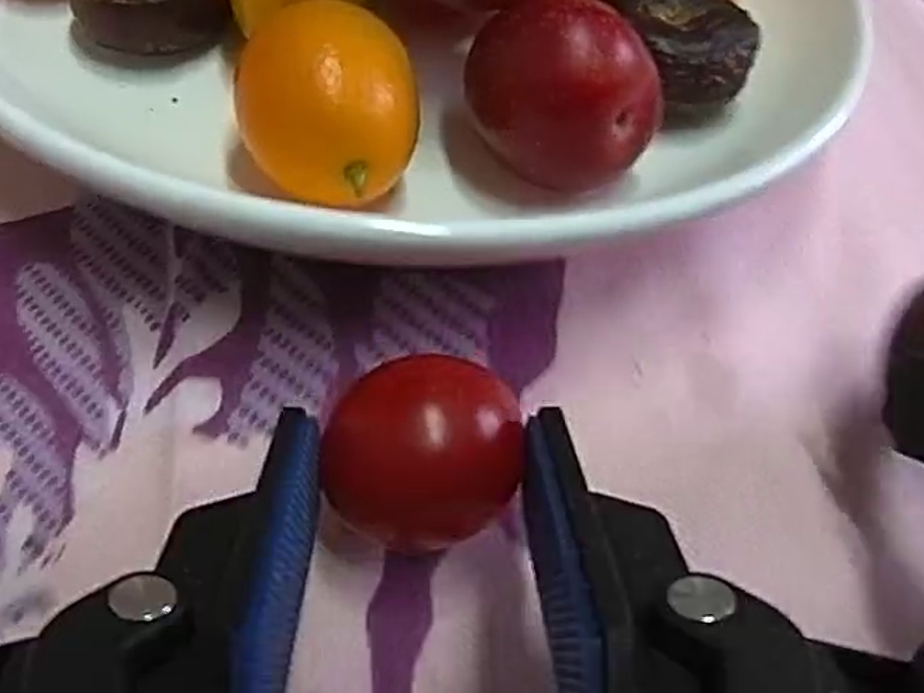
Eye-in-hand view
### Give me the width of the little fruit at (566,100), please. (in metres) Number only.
0.036

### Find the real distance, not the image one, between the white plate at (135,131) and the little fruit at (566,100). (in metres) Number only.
0.090

